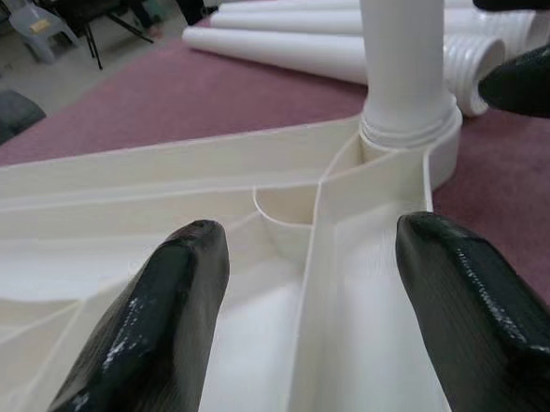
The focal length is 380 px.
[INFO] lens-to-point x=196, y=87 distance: 42.2 cm
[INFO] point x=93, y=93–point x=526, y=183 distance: 53.4 cm
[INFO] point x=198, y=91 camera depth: 41.1 cm
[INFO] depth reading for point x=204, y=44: 47.9 cm
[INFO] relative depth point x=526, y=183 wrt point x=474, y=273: 11.2 cm
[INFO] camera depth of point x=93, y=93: 53.1 cm
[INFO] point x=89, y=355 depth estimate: 6.1 cm
